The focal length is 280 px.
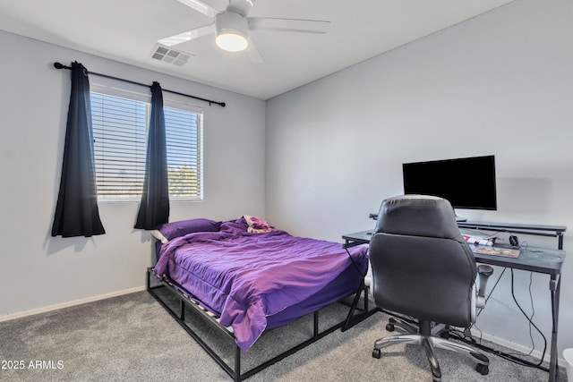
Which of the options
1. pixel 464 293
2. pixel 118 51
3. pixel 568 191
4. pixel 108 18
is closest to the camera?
pixel 464 293

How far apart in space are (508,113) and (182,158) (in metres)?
3.40

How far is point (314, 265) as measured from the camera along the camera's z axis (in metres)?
2.23

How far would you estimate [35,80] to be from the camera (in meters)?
2.68

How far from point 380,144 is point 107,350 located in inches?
118

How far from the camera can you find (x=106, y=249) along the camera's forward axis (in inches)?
121

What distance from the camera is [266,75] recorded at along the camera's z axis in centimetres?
351

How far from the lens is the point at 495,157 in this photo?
7.32 feet

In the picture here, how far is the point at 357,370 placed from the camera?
1836 mm

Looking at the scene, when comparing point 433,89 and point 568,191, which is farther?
point 433,89

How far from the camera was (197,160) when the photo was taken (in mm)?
3809

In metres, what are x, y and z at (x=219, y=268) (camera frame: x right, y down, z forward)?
(-0.51, 0.59, 2.15)

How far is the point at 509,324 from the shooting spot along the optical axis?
7.12ft

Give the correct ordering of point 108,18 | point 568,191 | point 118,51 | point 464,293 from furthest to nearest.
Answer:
1. point 118,51
2. point 108,18
3. point 568,191
4. point 464,293

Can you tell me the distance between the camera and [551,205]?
1.99 metres

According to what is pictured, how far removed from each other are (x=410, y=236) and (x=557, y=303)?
923 mm

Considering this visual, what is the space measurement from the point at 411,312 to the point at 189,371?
1.46m

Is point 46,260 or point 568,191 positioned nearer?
point 568,191

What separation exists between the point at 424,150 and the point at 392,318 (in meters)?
1.52

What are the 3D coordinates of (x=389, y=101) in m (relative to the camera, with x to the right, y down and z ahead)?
(1.06, -0.92, 2.92)

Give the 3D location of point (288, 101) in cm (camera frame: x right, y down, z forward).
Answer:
(3, -129, 407)

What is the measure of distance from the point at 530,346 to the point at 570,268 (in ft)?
2.10

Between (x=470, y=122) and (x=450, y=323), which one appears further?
(x=470, y=122)
